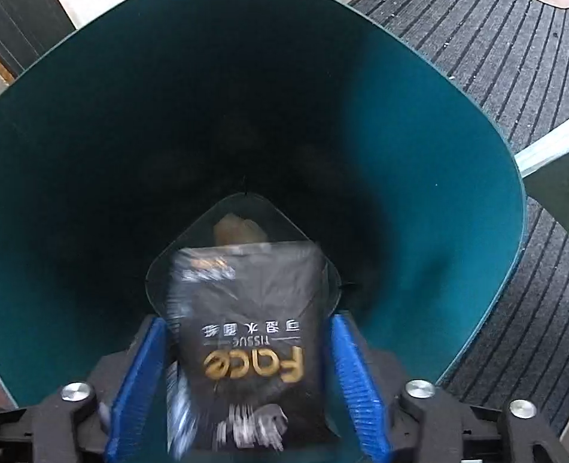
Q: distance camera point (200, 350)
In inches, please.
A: 4.6
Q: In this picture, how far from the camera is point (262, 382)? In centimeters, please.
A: 11.6
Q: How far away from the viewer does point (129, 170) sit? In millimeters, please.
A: 263
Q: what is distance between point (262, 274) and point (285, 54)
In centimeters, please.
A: 14.8
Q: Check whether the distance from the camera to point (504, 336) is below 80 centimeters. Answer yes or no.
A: yes
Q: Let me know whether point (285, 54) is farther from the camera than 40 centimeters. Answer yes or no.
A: no
